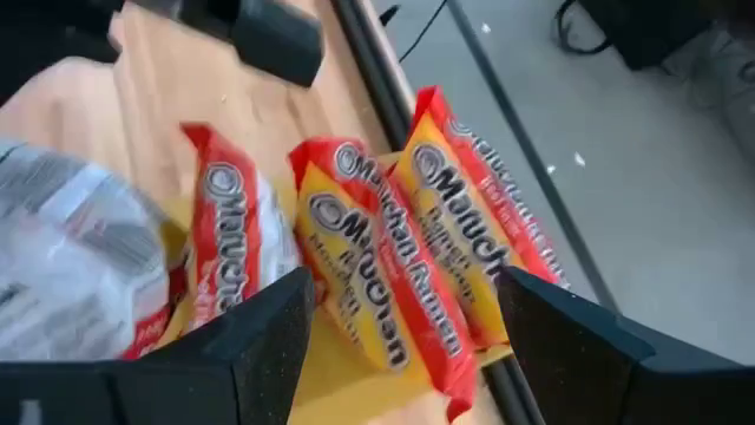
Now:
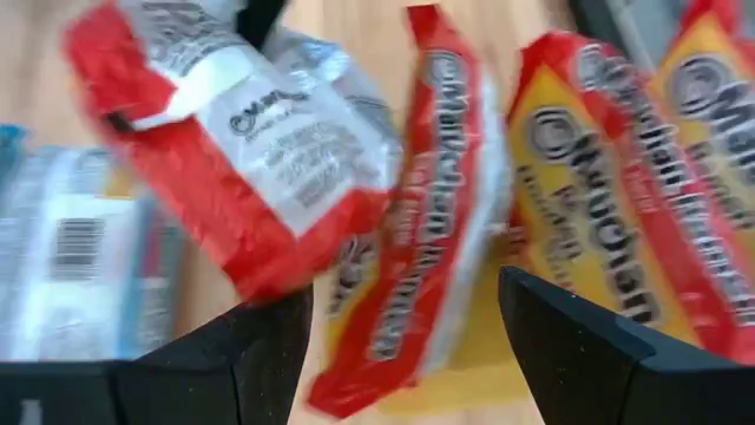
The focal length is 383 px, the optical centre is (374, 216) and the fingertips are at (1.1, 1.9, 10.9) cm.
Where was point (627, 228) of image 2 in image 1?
[385, 288]
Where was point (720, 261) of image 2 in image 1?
[436, 312]
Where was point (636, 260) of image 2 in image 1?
[391, 313]
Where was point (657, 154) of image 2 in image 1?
[395, 232]
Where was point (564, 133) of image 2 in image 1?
[337, 211]
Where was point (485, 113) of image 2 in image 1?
[263, 216]
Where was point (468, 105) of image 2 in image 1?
[247, 210]
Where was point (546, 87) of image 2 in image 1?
[316, 179]
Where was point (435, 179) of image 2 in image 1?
[221, 286]
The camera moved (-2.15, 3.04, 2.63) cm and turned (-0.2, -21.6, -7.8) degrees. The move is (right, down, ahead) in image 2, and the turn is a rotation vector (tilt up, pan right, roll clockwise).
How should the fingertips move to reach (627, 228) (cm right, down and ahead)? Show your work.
Same point in image 1: (385, 288)
Lens distortion: small
With the camera's turn undone = (385, 288) rotated by (0.2, 21.6, 7.8) degrees = (527, 304)
Shift in x = 527 - 627 = -100 px
Pixels from centre = 527 - 374 = 153 px
Depth = (focal length · move right - pixels from centre · move ahead) / shift = (383 · (-2.15) - 153 · 2.63) / (-100) = (-823.45 - 402.39) / (-100) = -1225.84 / (-100) = 12.3 cm
Right of the camera = (x - centre x) · depth / focal length = (627 - 374) · 12.3 / 383 = 8.1 cm
Down from the camera = (y - centre y) · depth / focal length = (228 - 216) · 12.3 / 383 = 0.4 cm
From the fingertips = (right, down, depth) - fingertips = (8.1, 0.4, 12.3) - (1.1, 1.9, 10.9) = (7.0, -1.5, 1.4) cm
Between the fingers? no
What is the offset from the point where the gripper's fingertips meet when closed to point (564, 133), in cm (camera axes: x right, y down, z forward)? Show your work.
Same point in image 1: (337, 211)
Lens distortion: small
With the camera's turn undone = (337, 211) rotated by (0.2, 21.6, 7.8) degrees = (485, 214)
Shift in y = 214 - 133 = 81 px
Pixels from centre = 214 - 216 = -2 px
Depth = (focal length · move down - pixels from centre · move ahead) / shift = (383 · 3.04 - (-2) · 2.63) / 81 = (1164.32 - (-5.26)) / 81 = 1169.58 / 81 = 14.4 cm
Right of the camera = (x - centre x) · depth / focal length = (564 - 374) · 14.4 / 383 = 7.1 cm
Down from the camera = (y - centre y) · depth / focal length = (133 - 216) · 14.4 / 383 = -3.1 cm
From the fingertips = (right, down, depth) - fingertips = (7.1, -3.1, 14.4) - (1.1, 1.9, 10.9) = (6.0, -5.0, 3.5) cm
Between the fingers? no
